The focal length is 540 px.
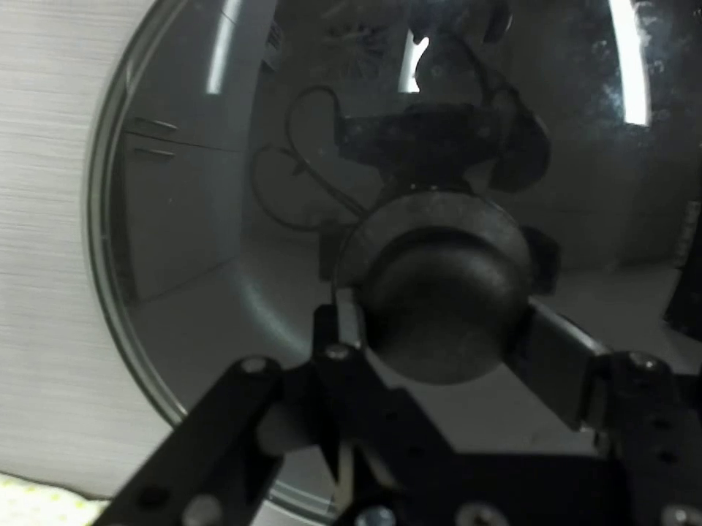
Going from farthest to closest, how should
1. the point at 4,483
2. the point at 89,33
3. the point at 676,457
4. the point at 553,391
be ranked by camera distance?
the point at 4,483
the point at 89,33
the point at 553,391
the point at 676,457

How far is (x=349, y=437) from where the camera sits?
99 mm

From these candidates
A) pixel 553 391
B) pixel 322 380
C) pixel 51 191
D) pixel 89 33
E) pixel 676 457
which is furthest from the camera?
pixel 51 191

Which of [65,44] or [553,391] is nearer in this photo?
[553,391]

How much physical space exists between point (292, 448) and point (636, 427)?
69 mm

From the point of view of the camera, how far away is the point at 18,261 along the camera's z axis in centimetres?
32.7

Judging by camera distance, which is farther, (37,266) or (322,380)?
(37,266)

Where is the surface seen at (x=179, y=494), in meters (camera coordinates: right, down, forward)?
(-0.027, 0.036, 0.083)

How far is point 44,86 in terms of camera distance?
0.29 m

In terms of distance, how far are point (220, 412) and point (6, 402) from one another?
0.34m

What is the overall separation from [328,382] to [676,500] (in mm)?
63

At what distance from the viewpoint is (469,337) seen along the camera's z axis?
0.15 meters

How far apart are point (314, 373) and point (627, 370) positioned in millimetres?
70

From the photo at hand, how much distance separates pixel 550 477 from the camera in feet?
0.31

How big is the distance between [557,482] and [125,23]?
0.953 feet

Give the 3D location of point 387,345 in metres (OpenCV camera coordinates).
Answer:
(0.010, 0.023, 0.149)

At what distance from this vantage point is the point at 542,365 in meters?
0.15

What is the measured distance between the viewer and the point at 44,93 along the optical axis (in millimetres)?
293

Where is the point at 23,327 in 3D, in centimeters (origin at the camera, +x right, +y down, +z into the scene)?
(-21.2, 4.2, 34.2)

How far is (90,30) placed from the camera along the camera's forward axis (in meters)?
0.28

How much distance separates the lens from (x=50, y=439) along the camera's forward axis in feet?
1.21

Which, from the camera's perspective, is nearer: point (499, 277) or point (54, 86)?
point (499, 277)

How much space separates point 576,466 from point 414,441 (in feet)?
0.10
